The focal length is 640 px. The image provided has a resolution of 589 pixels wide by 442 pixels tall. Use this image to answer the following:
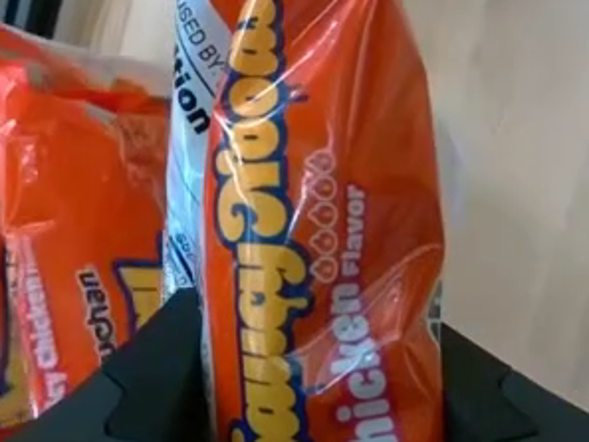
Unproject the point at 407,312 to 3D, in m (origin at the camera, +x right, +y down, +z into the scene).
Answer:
(0.012, 0.010, 0.073)

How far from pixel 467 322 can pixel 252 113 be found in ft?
0.614

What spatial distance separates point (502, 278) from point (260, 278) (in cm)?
18.4

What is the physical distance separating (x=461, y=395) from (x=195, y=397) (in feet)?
0.101

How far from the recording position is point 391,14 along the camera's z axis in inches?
2.94

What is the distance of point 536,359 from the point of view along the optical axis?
0.766ft

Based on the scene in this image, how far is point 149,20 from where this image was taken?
27.3 centimetres

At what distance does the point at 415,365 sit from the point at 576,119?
188mm

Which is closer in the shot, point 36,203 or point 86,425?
point 86,425

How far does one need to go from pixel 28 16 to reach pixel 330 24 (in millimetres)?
247

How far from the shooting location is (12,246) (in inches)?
6.06

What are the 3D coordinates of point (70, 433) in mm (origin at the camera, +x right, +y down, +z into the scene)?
(-21, 20, 59)

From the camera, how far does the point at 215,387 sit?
0.073 meters

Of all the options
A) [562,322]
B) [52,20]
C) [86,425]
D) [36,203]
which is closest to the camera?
[86,425]

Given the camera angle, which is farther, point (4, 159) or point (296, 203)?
point (4, 159)

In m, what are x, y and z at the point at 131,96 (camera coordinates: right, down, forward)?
(-0.048, -0.037, 0.184)

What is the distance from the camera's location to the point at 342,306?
70mm

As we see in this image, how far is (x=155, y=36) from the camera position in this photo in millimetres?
273

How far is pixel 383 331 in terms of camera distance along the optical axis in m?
0.071

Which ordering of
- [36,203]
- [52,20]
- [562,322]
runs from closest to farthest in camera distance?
[36,203]
[562,322]
[52,20]

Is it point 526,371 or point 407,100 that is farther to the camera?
point 526,371

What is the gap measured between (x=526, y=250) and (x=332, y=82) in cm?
18.3

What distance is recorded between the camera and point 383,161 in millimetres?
73
